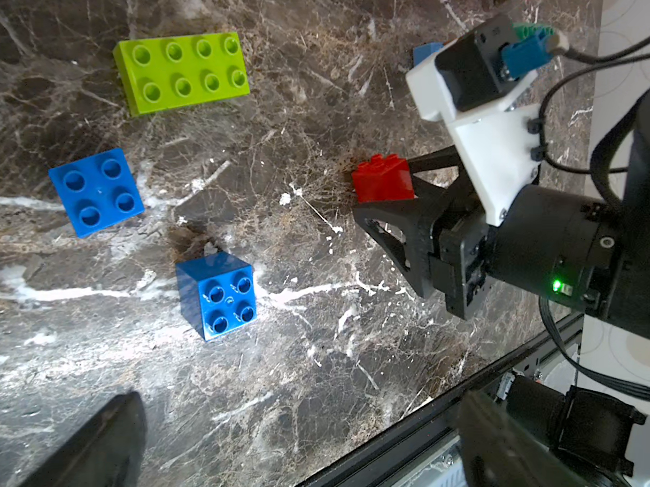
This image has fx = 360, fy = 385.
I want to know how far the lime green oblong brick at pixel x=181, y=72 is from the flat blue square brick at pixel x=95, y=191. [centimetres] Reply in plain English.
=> A straight line from the lime green oblong brick at pixel x=181, y=72 to the flat blue square brick at pixel x=95, y=191 would be 7.0 centimeters long.
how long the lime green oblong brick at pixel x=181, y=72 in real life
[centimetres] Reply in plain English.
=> The length of the lime green oblong brick at pixel x=181, y=72 is about 6.5 centimeters.
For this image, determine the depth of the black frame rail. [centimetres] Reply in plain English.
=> The black frame rail appears at a camera distance of 34.0 centimeters.
